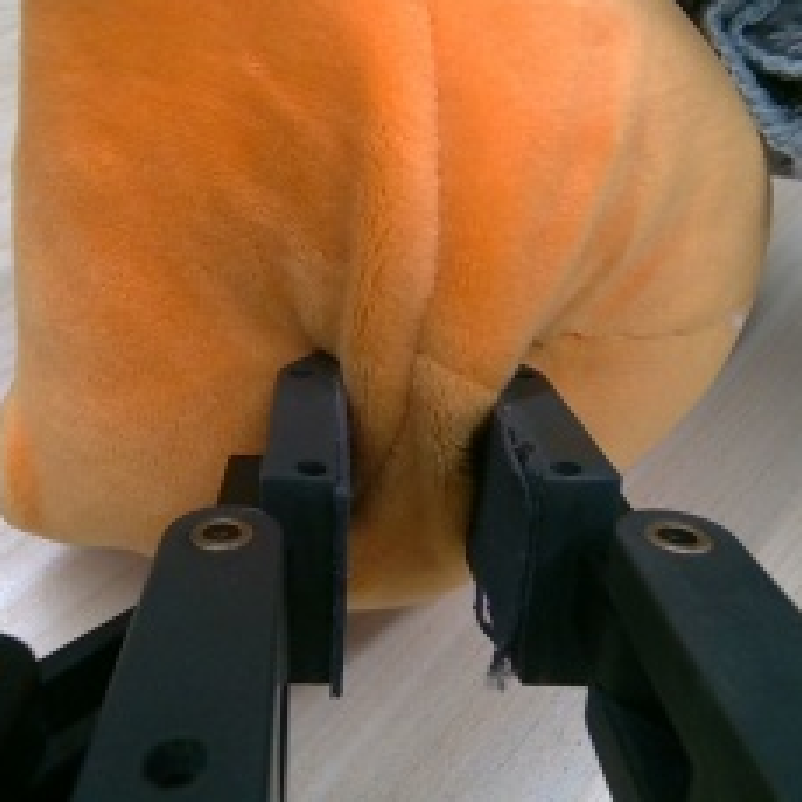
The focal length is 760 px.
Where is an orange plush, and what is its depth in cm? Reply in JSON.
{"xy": [404, 166], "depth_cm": 8.3}
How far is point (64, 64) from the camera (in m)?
0.087
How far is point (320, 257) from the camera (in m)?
0.091
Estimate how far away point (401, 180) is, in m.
0.082
